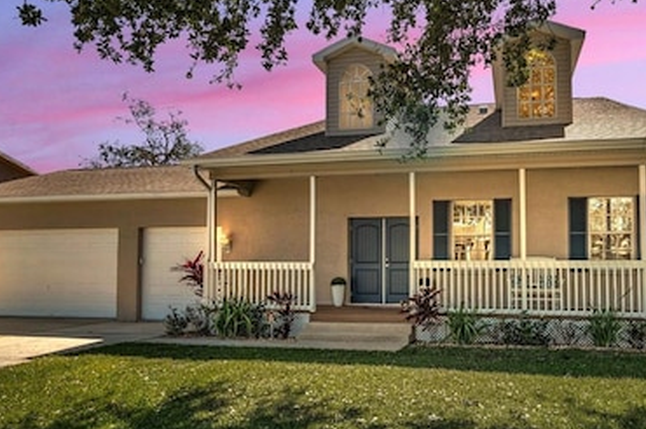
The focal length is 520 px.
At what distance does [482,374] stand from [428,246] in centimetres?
507

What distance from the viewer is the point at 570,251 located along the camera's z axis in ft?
33.0

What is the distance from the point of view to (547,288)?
348 inches

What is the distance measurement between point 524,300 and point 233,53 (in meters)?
6.18

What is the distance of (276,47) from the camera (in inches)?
276

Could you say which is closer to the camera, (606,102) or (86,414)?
(86,414)

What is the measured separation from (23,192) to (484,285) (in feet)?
40.9

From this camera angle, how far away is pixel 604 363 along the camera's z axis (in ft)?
21.6

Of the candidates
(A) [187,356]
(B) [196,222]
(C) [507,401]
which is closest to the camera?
(C) [507,401]

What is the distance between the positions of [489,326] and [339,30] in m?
5.46

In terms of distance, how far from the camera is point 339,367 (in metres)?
7.12

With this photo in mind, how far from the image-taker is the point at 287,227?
41.4ft

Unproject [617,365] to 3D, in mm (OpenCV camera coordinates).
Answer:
(4010, 2061, 6445)

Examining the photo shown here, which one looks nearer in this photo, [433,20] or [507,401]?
[507,401]

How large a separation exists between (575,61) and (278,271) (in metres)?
7.73

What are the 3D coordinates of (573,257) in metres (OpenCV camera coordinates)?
(5.18, 0.88, 10.04)

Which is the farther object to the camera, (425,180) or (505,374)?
(425,180)

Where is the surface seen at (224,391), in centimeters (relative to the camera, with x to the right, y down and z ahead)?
(-106, 199, 598)

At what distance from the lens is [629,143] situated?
8.18 m

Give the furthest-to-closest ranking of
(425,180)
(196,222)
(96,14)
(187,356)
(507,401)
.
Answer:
(196,222)
(425,180)
(187,356)
(96,14)
(507,401)

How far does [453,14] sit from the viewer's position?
249 inches

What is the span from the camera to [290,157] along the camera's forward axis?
10.4 meters

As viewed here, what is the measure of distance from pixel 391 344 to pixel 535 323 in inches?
99.9
